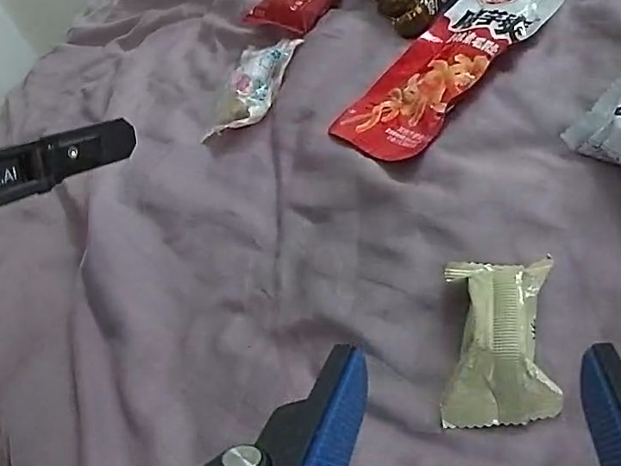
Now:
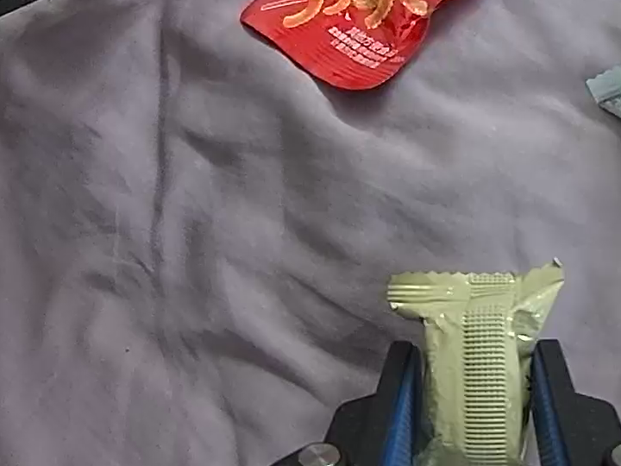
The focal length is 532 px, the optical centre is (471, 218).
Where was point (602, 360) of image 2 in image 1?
[586, 318]
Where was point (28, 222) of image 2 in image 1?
[181, 273]
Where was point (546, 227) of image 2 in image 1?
[532, 229]
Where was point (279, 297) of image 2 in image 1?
[356, 292]
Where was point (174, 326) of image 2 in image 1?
[284, 324]
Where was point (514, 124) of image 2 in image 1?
[506, 169]
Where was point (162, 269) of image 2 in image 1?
[279, 292]
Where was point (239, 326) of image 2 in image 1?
[326, 314]
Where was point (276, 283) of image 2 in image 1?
[354, 285]
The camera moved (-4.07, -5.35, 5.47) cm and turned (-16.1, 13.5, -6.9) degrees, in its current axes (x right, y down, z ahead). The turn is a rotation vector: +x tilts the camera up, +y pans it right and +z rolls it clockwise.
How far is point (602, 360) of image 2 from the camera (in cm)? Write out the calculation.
In image 1: (586, 318)
Lens distortion: too large to triangulate
Estimated depth ≈ 13.0 cm
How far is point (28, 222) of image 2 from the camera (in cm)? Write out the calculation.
In image 1: (181, 273)
Lens distortion: too large to triangulate
Estimated depth ≈ 13.1 cm
